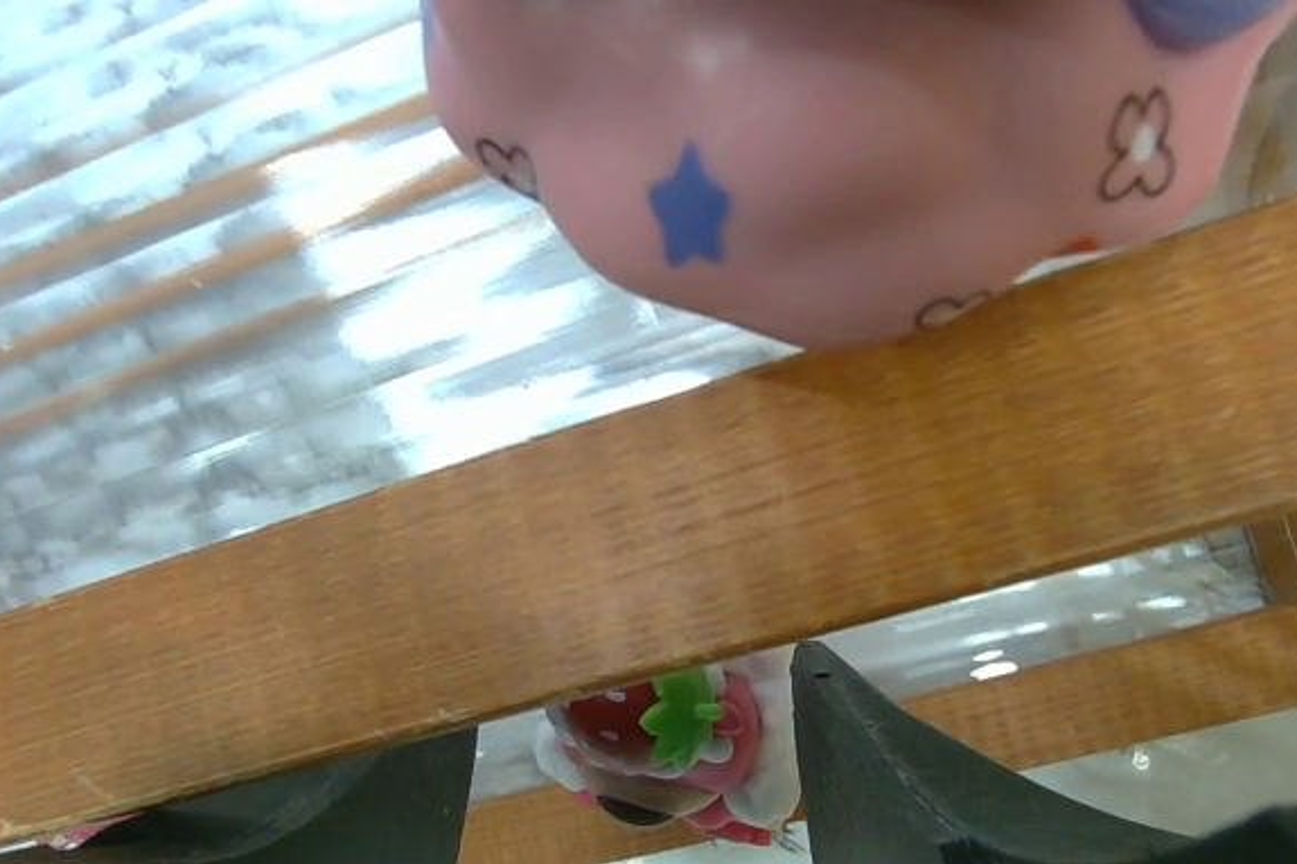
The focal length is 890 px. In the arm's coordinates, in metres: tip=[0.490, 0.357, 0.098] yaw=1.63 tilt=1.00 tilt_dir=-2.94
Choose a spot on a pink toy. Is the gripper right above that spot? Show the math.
Pink toy: at (801, 170)
Where the gripper would land: (633, 663)
Offset right in the picture ≈ 0.036 m
Offset up in the picture ≈ 0.025 m
Picture right, in the arm's axes = (cos(yaw), sin(yaw)) = (cos(1.63), sin(1.63)) = (-0.059, 0.998)
Picture up, in the arm's axes = (-sin(yaw), cos(yaw)) = (-0.998, -0.059)
Move = offset right · picture right + offset up · picture up = 0.036 · (-0.059, 0.998) + 0.025 · (-0.998, -0.059) = (-0.027, 0.034) m
New position = tip + move = (0.490, 0.357) + (-0.027, 0.034) = (0.463, 0.391) m
Length of the move = √((-0.027)² + 0.034²) = 0.043 m
Lined up (within 0.02 m)? 0.043 ≥ 0.02, so no
